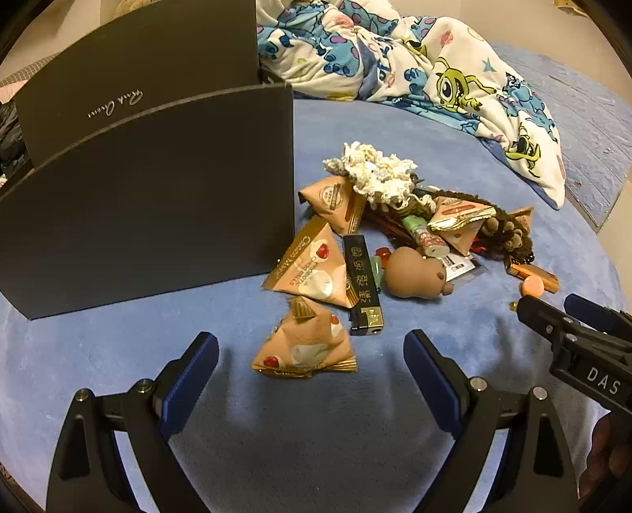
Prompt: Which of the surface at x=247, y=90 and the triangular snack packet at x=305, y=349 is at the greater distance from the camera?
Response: The triangular snack packet at x=305, y=349

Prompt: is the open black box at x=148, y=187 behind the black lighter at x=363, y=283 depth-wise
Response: No

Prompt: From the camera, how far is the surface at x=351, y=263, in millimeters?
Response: Approximately 173 mm

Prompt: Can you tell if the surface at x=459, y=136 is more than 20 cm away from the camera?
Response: Yes

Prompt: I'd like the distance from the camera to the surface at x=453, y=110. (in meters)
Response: Approximately 0.506 m

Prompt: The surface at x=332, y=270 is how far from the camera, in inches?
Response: Approximately 6.0 in

